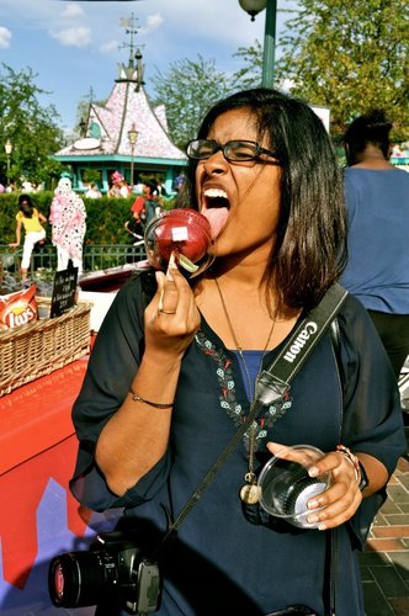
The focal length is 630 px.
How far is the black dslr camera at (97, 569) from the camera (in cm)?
138.1
